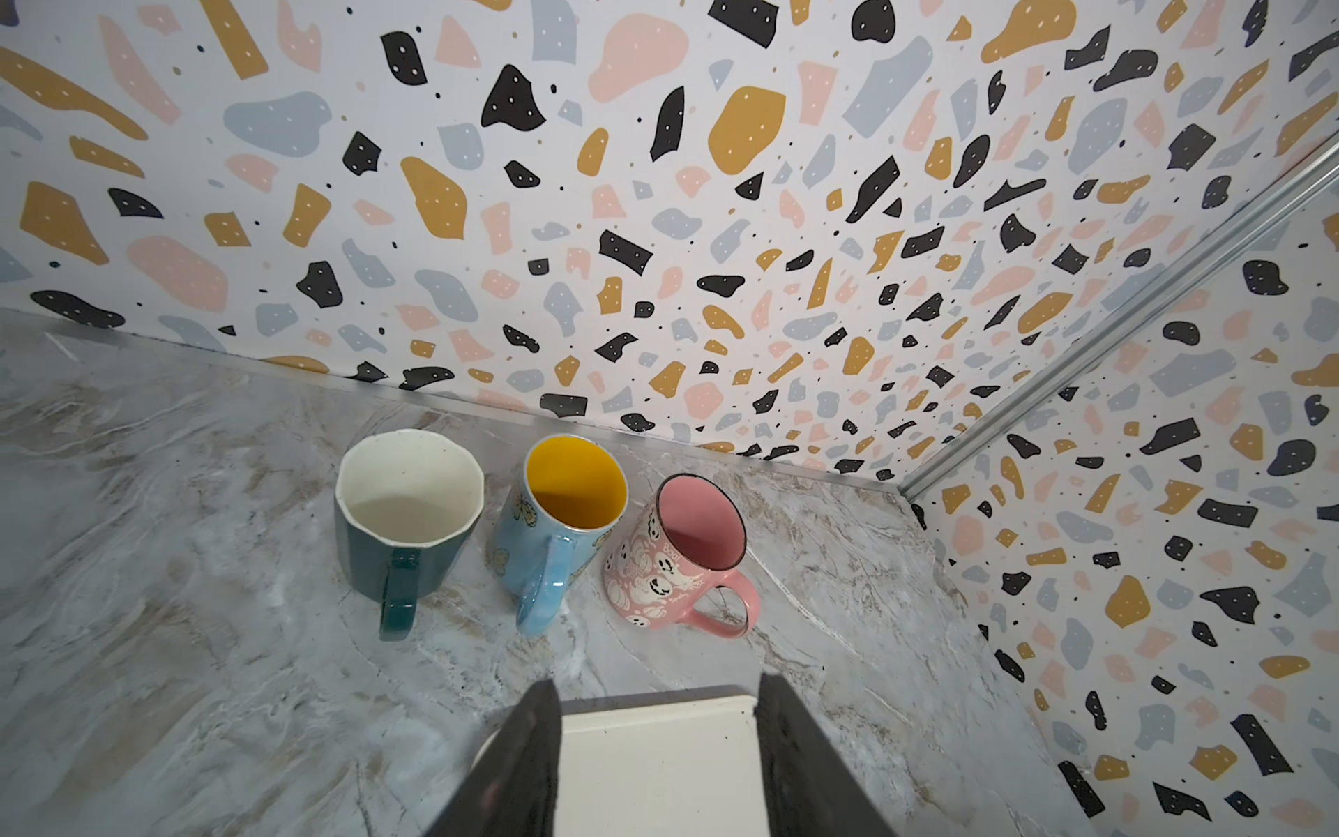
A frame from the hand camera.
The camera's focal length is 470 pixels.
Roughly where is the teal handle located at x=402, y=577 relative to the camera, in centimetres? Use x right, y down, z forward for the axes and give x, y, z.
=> (-15.1, 7.5, 27.3)
